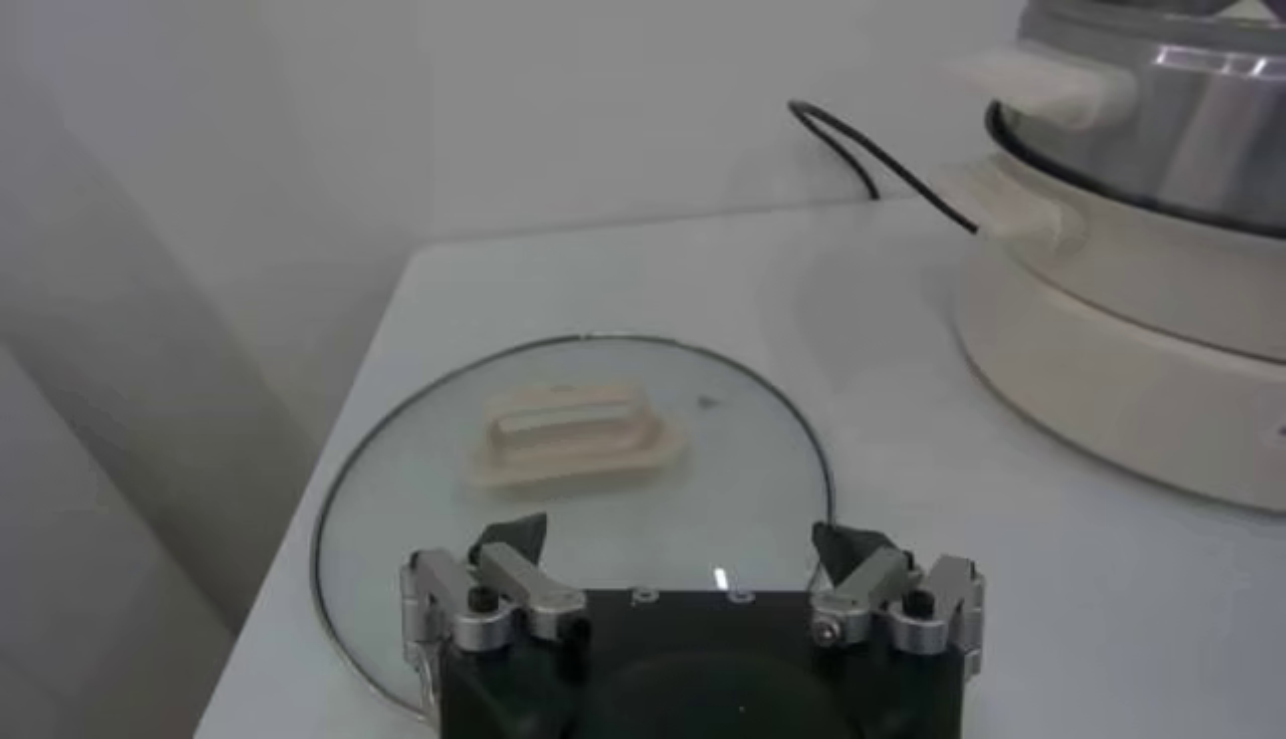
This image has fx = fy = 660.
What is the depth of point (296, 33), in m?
0.51
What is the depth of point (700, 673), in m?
0.14
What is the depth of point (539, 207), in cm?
61.9
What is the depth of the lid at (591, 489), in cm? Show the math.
Actual span: about 28.1 cm
Endpoints: (314, 579), (803, 421)
Span in the image = sqrt((803 - 314)^2 + (579 - 421)^2) = 514 px
Depth = focal length * actual span / span in the image = 660 * 28.1 / 514 = 36.1 cm
